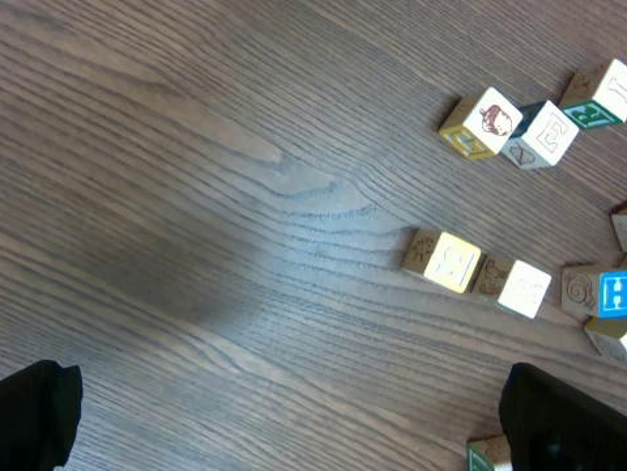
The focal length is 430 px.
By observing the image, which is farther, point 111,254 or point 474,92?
point 474,92

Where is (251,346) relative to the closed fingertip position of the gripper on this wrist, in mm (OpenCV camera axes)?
(-31, 38, 178)

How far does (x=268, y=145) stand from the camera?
0.875 ft

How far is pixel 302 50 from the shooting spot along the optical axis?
268mm

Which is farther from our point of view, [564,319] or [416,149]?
[564,319]

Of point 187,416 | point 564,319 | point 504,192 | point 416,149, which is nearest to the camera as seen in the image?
point 187,416

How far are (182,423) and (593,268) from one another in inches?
11.85

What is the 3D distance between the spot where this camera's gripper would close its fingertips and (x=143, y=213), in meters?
0.19

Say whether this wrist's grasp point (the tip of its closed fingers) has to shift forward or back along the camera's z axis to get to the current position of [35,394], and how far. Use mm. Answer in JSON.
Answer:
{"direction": "back", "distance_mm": 17}

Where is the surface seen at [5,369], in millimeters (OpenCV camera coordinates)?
(-183, 80, 234)

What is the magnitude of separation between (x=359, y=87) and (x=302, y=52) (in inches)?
1.70

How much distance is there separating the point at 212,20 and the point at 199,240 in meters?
0.13

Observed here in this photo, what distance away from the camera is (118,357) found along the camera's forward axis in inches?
9.88

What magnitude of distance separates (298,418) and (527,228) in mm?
211

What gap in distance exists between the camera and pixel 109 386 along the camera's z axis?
25.0 centimetres

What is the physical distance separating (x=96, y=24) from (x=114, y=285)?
154 mm

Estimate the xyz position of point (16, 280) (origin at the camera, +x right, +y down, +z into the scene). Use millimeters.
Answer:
(-174, 26, 232)

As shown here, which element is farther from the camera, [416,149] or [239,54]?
[416,149]

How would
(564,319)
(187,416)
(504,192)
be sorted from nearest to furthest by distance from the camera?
(187,416) → (504,192) → (564,319)

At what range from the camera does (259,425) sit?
0.912 feet

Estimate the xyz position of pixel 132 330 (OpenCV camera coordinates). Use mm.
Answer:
(-112, 58, 252)

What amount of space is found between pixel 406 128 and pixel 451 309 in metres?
0.13

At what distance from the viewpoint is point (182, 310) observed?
25.9 centimetres

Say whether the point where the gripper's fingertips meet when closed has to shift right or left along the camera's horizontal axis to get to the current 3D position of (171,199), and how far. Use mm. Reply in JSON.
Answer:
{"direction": "left", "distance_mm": 77}

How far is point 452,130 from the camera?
0.28m

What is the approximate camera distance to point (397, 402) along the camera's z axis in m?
0.30

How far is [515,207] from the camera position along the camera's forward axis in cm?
31.7
